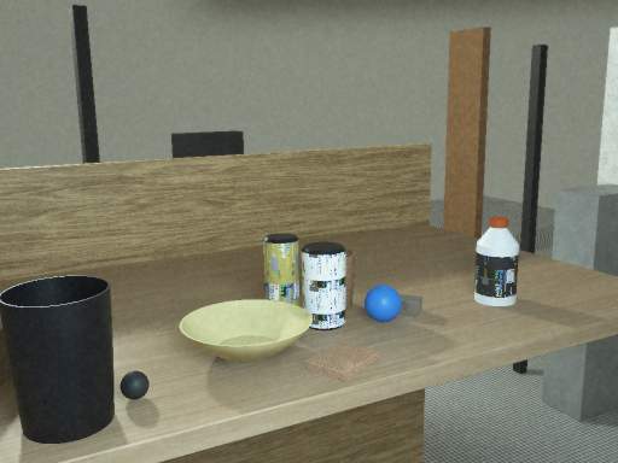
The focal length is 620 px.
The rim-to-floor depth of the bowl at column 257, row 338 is 39mm.
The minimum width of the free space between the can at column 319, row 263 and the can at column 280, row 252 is 7mm.
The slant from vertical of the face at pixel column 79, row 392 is 3 degrees.
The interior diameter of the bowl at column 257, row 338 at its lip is 172mm.
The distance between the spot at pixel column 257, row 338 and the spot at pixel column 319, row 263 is 138mm.
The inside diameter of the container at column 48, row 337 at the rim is 104mm.
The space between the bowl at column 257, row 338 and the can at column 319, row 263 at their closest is 27mm.
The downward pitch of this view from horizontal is 12 degrees.
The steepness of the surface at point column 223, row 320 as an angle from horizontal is 41 degrees.
